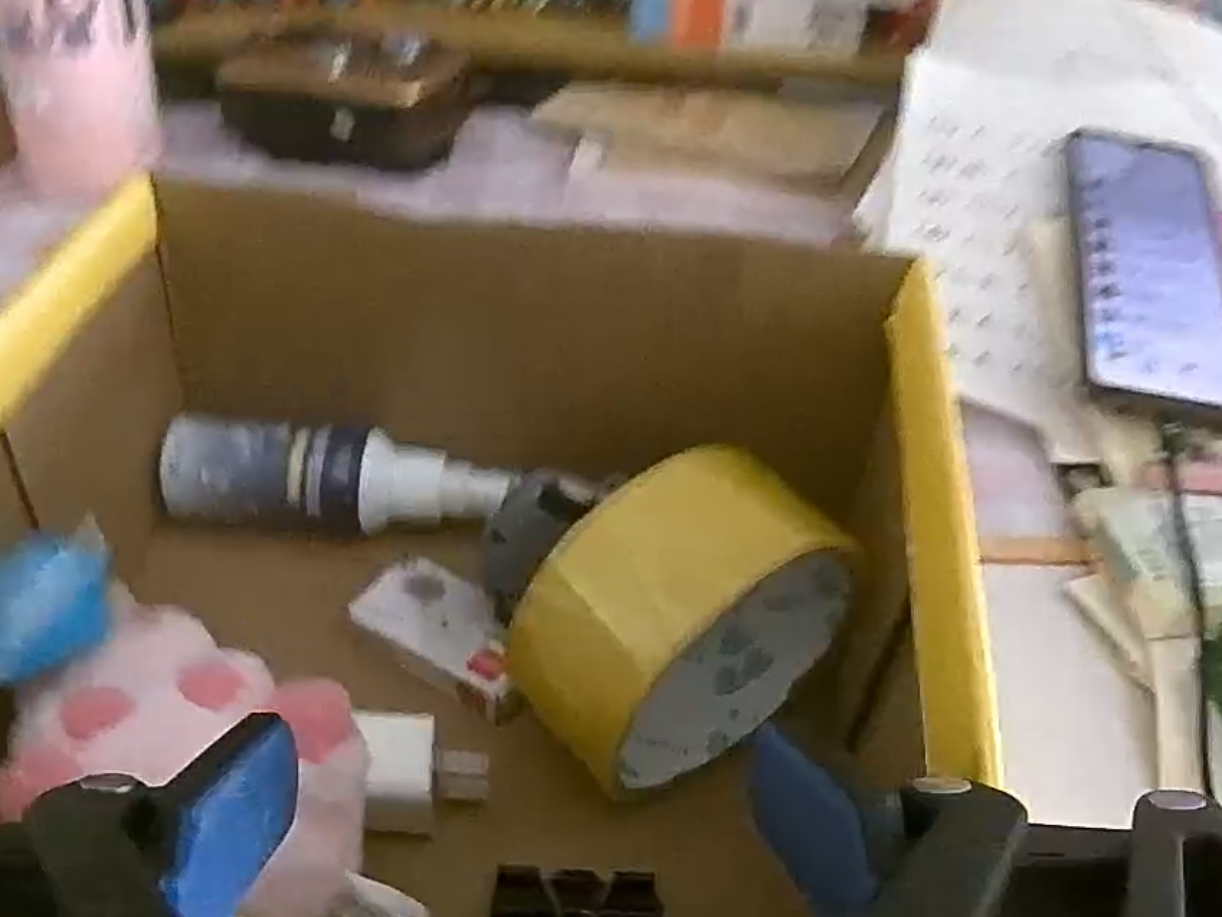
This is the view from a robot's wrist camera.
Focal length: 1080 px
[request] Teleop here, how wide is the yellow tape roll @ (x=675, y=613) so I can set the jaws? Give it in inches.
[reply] Looks like 3 inches.
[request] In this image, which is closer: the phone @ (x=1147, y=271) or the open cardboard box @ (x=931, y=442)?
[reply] The open cardboard box is nearer.
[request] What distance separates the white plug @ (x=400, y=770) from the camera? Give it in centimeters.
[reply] About 26 centimeters from the camera.
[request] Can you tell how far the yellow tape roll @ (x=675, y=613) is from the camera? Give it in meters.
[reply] 0.24 meters.
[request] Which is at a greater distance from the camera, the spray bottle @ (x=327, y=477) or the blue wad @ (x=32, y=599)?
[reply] Looks like the spray bottle.
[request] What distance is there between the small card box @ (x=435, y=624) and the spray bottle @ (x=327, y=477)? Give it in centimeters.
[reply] Around 6 centimeters.
